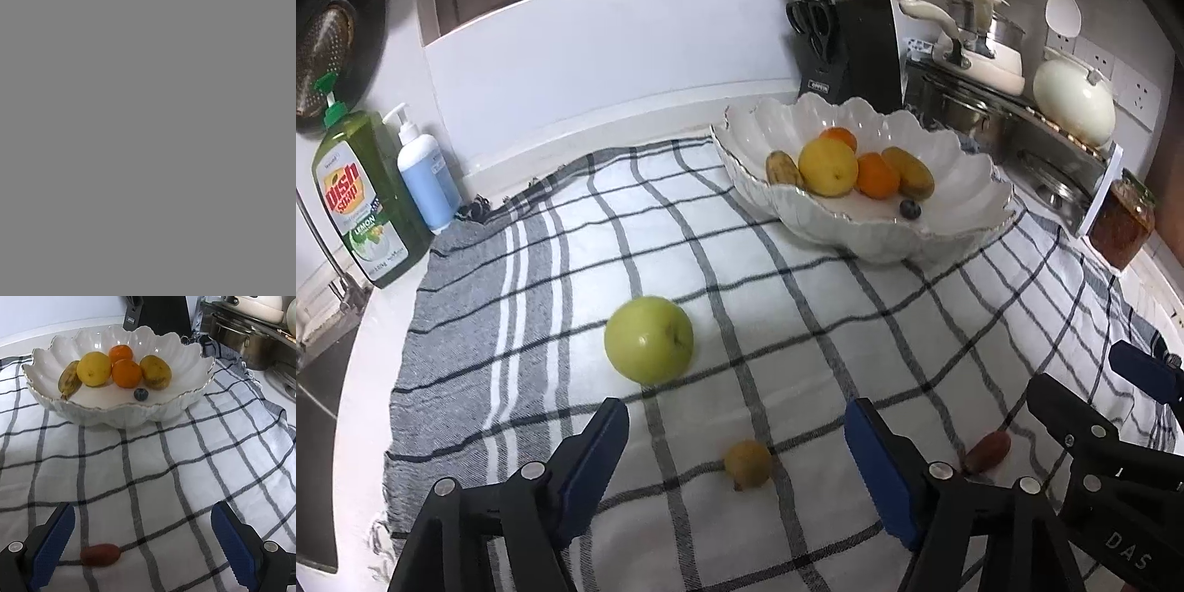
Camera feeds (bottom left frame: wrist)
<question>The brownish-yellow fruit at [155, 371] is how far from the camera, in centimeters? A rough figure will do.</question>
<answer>31 centimeters</answer>
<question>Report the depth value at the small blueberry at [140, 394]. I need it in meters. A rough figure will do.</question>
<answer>0.29 meters</answer>
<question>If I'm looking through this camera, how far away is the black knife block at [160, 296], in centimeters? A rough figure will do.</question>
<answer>37 centimeters</answer>
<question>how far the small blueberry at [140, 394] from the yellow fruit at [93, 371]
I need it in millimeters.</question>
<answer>78 millimeters</answer>
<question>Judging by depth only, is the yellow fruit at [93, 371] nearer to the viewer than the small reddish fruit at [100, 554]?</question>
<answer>no</answer>
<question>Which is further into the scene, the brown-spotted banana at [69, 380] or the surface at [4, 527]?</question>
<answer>the brown-spotted banana at [69, 380]</answer>
